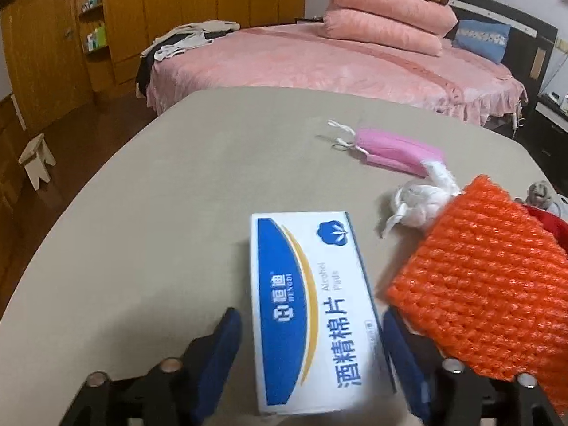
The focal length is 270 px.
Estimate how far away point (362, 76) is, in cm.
60.7
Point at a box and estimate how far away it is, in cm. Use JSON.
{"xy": [319, 354], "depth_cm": 10.6}
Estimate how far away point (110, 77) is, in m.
1.786
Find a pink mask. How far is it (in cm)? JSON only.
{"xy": [388, 150], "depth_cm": 23.1}
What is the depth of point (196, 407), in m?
0.060
